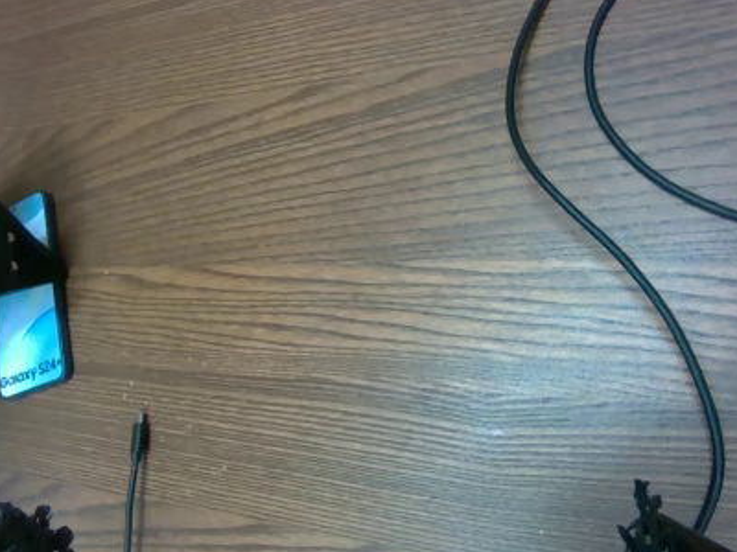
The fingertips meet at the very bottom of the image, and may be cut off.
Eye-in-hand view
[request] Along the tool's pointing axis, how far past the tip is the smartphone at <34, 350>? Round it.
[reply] 0.34 m.
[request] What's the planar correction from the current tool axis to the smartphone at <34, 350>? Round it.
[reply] Left: 0.24 m; down: 0.14 m.
